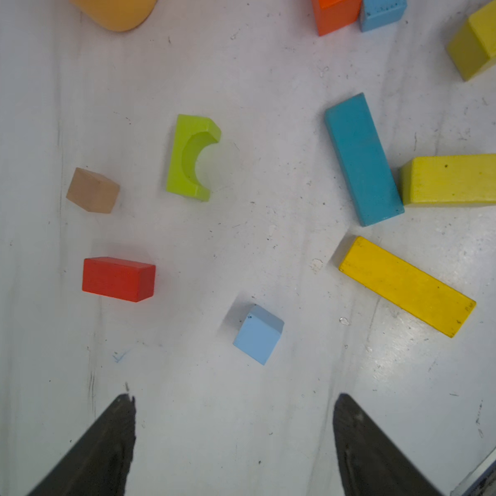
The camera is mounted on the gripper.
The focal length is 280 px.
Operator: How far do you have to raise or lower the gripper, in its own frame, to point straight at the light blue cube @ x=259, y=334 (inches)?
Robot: down by 3 inches
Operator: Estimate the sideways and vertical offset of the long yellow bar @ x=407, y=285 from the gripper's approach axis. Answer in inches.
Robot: right by 5 inches; down by 1 inch
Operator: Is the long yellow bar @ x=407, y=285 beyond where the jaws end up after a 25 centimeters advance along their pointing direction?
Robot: no
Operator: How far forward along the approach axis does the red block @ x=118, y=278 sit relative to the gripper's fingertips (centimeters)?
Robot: 15 centimeters
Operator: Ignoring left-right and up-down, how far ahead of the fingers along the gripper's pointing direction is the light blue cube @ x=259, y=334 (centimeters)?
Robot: 10 centimeters
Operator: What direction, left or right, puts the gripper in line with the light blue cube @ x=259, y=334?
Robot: right
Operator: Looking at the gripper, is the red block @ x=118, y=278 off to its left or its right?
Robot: left
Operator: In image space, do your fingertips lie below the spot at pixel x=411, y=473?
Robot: no
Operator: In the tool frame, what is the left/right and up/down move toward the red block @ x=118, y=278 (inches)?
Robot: left by 4 inches; down by 2 inches
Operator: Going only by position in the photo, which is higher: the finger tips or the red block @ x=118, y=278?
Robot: the red block @ x=118, y=278
